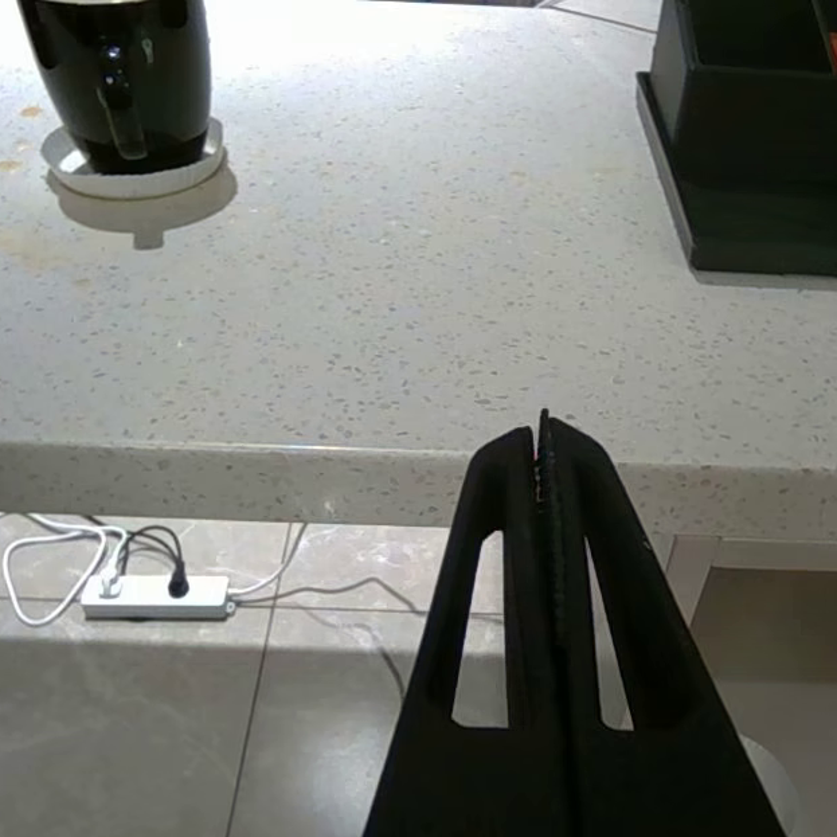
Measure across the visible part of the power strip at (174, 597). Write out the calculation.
True size ≈ 22.0 cm
Edges: (81, 597), (227, 597)
Apparent size = 227 - 81 = 146 px
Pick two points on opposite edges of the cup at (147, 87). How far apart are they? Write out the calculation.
True size ≈ 8.1 cm
Edges: (46, 87), (210, 87)
Apparent size = 210 - 46 = 164 px
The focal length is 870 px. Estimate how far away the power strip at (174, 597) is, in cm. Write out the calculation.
Distance from the camera = focal length × true size / apparent size = 870 × 22.0 / 146 = 131.1 cm
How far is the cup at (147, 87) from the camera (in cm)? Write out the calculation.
Distance from the camera = focal length × true size / apparent size = 870 × 8.1 / 164 = 43.0 cm
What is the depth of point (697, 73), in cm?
44.8
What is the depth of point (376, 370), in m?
0.349
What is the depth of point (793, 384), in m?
0.350
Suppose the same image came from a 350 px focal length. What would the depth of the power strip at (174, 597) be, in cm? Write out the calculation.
Distance from the camera = focal length × true size / apparent size = 350 × 22.0 / 146 = 52.7 cm
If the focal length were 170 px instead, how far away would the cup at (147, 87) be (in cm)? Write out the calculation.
Distance from the camera = focal length × true size / apparent size = 170 × 8.1 / 164 = 8.4 cm
